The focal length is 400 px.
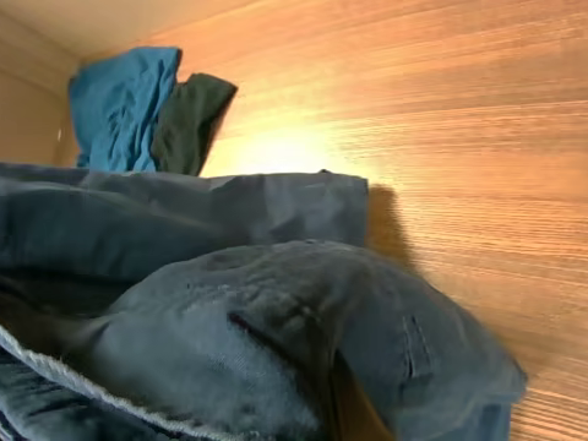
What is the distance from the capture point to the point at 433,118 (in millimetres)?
435

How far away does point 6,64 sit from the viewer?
843 millimetres

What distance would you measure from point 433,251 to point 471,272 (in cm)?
4.3

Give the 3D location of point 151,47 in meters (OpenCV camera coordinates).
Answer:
(-0.275, -0.336, 0.785)

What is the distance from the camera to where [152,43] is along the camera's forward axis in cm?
80.4

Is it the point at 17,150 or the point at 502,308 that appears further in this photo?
the point at 17,150

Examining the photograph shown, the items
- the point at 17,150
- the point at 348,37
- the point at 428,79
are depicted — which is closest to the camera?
the point at 428,79

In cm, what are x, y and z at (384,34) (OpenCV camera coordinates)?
(11.6, -23.7, 49.8)

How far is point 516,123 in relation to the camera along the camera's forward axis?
1.258ft

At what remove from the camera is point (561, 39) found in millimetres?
376

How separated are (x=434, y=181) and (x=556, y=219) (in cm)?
12.2

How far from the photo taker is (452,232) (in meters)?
0.396

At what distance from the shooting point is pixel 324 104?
1.727ft

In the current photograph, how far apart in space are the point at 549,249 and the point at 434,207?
0.115 meters

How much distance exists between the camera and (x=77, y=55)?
0.944 m

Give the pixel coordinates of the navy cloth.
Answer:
(239,325)

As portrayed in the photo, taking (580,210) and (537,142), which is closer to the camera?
(580,210)

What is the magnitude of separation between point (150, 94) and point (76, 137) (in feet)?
0.718
